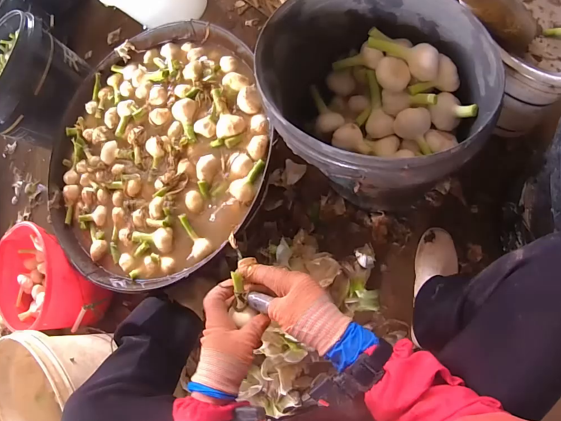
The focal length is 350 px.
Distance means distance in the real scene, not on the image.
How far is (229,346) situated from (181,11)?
2.839 ft

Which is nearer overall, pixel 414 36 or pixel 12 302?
pixel 414 36

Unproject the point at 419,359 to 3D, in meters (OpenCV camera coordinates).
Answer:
(0.151, 0.157, 0.323)

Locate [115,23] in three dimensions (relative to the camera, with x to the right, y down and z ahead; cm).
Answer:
(-65.6, -76.6, 114.6)

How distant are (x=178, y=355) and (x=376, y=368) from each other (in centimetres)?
31.9

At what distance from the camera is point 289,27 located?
46.4 cm

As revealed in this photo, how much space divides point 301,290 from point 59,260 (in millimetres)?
564

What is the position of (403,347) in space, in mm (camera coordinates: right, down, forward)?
(143, 154, 355)

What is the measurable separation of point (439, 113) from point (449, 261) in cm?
28.6

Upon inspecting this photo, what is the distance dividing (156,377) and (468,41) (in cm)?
66.2

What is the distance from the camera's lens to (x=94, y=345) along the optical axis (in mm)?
576

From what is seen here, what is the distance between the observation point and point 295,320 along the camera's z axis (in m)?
0.38

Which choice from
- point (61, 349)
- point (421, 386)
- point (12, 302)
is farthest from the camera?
point (12, 302)

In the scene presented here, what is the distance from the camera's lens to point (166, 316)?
0.57 metres

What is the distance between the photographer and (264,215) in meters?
0.77

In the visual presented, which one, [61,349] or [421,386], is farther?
[61,349]

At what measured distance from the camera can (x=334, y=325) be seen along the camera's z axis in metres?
0.37

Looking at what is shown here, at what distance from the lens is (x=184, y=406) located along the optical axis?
0.34 meters

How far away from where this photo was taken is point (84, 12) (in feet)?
3.76

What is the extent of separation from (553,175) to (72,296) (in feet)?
2.90

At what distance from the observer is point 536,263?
0.830 feet

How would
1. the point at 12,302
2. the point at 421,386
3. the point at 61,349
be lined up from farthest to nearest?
the point at 12,302 → the point at 61,349 → the point at 421,386
